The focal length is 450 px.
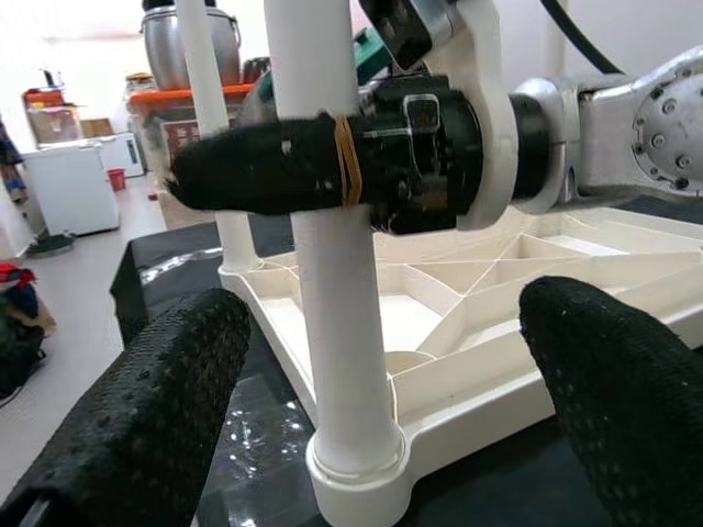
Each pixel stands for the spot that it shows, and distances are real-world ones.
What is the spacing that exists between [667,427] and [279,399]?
0.956 feet

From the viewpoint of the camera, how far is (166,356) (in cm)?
6.9

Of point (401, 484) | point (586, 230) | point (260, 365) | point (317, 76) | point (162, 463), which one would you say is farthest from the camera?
point (586, 230)

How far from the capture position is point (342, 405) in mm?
210

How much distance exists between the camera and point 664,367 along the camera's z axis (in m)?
0.065

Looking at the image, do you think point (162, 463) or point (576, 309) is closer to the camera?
point (162, 463)

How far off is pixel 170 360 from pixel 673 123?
183mm

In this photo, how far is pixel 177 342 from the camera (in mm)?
72

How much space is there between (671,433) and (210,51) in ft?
1.642

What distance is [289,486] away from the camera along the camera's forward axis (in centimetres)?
25.0

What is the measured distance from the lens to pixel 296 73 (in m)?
0.167

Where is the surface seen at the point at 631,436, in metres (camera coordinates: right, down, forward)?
(0.041, 0.026, 0.067)

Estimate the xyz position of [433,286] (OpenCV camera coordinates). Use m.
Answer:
(0.067, 0.022, 0.407)

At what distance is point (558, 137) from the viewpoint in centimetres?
18.8

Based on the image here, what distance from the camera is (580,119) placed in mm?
186

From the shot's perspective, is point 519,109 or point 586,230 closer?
point 519,109

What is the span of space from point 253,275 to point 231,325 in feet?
1.330

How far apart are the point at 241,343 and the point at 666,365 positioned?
77 millimetres

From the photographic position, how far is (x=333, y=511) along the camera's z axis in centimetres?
22.0

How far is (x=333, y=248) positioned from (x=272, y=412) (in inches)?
6.99

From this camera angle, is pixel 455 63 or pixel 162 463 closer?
pixel 162 463

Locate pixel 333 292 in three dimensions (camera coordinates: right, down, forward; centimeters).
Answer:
(-1.1, 1.3, 19.1)

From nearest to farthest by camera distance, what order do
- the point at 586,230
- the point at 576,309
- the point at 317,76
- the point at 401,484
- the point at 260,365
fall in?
the point at 576,309 < the point at 317,76 < the point at 401,484 < the point at 260,365 < the point at 586,230
